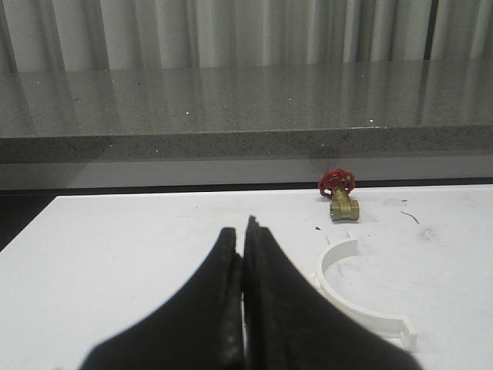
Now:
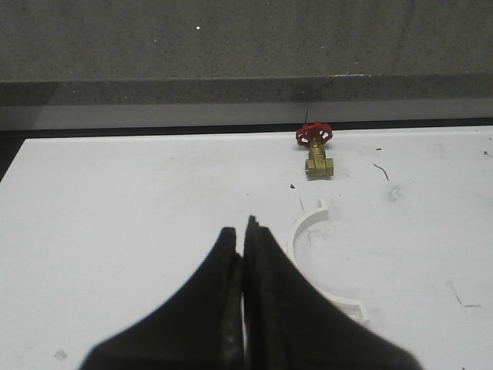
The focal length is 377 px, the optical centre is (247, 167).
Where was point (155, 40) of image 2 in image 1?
[187, 113]
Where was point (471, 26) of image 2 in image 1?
[477, 100]
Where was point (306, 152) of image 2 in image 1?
[330, 201]
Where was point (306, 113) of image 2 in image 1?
[327, 169]
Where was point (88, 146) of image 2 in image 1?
[115, 199]
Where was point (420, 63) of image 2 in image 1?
[432, 120]
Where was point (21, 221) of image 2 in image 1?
[40, 255]
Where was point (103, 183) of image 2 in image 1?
[126, 225]
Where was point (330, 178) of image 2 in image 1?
[356, 221]
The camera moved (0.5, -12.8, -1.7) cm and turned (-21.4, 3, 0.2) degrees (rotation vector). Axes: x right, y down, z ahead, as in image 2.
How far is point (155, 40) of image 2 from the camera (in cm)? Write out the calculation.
Same point in image 1: (187, 113)
Lens distortion: small
Corrected for the turn = (187, 113) rotated by (21.4, -3, -0.2) degrees = (156, -48)
Disparity in y = -48 − 40 = -88 px
Pixels from centre = -48 − 167 = -215 px
Depth = (focal length × move down − pixels from centre × move ahead) ÷ disparity = (377 × (-12.8) − (-215) × (-1.7)) ÷ (-88) = (-4825.6 − 365.5) ÷ (-88) = -5191.1 ÷ (-88) = 59.0 cm
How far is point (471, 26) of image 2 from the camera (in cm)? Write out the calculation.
Same point in image 1: (477, 100)
Lens distortion: small
Corrected for the turn = (477, 100) rotated by (21.4, -3, -0.2) degrees = (482, -59)
Disparity in y = -59 − 26 = -85 px
Pixels from centre = -59 − 167 = -226 px
Depth = (focal length × move down − pixels from centre × move ahead) ÷ disparity = (377 × (-12.8) − (-226) × (-1.7)) ÷ (-85) = (-4825.6 − 384.2) ÷ (-85) = -5209.8 ÷ (-85) = 61.3 cm
